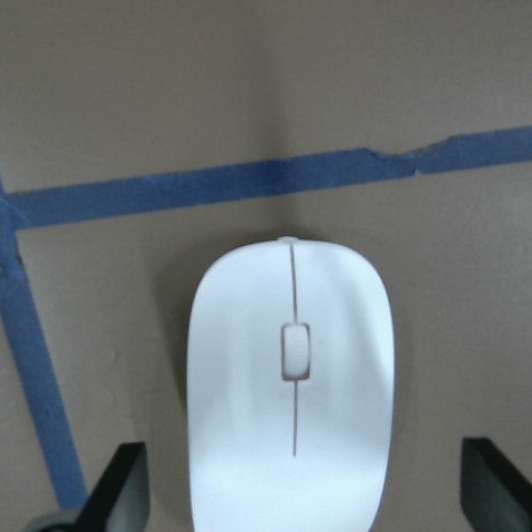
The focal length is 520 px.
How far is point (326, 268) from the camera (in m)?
0.137
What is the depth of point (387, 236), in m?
0.151
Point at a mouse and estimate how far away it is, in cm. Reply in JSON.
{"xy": [290, 343], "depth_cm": 13.6}
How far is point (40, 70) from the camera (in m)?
0.126
